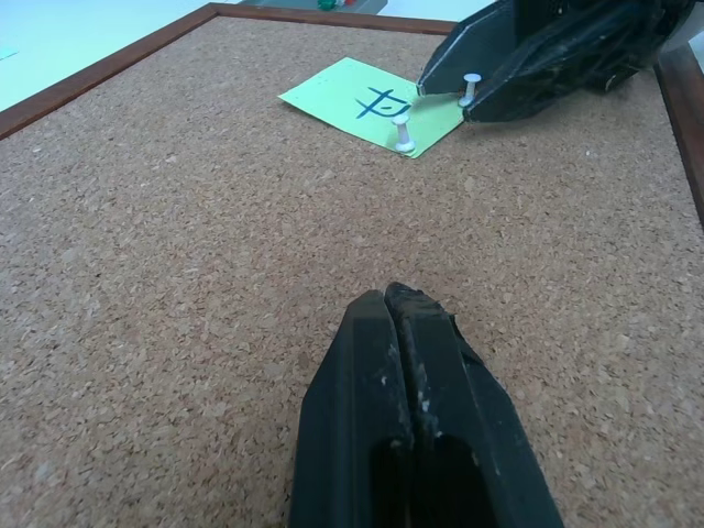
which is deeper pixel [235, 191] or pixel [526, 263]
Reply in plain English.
Pixel [235, 191] is deeper.
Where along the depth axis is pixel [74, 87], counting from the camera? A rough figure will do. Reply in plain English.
Looks like 8 inches.
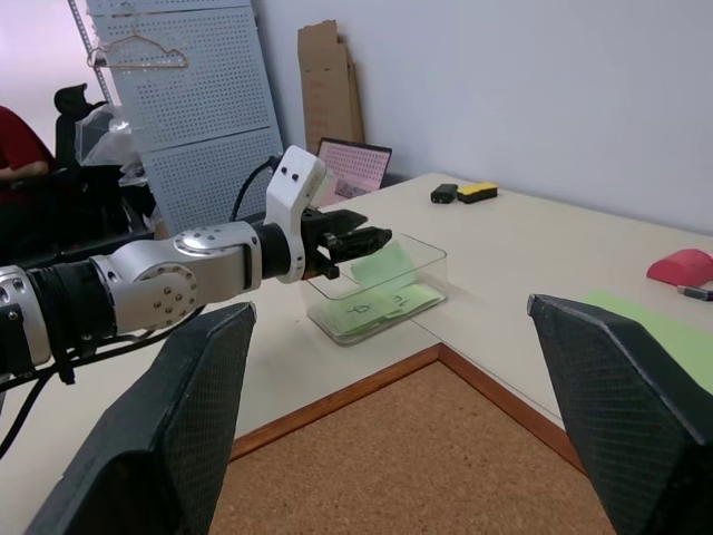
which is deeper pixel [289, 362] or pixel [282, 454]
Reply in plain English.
Pixel [289, 362] is deeper.
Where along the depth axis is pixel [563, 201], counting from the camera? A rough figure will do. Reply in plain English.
Looks like 28 inches.
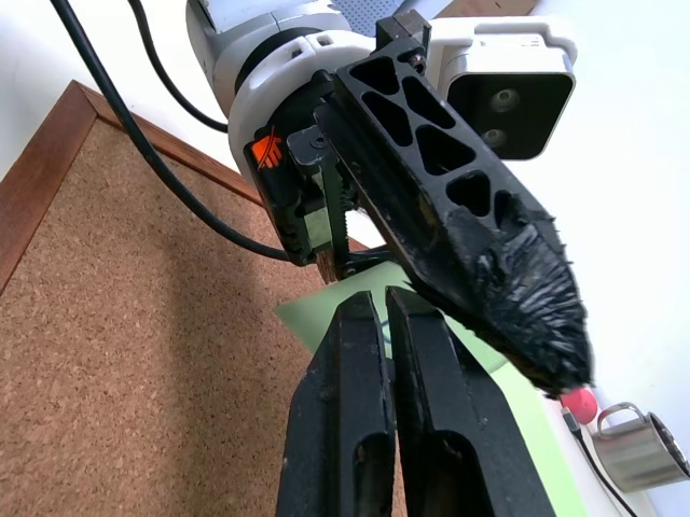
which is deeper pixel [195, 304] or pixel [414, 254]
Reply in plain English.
Pixel [195, 304] is deeper.
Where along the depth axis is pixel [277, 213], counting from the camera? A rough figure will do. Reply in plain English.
Looks like 5 inches.
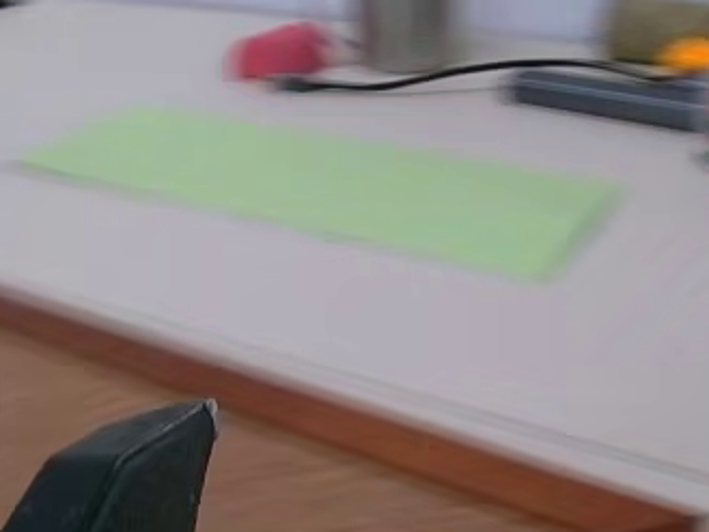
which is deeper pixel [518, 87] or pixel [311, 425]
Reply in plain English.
Pixel [518, 87] is deeper.
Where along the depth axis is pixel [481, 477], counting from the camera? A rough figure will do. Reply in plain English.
Looks like 8 inches.
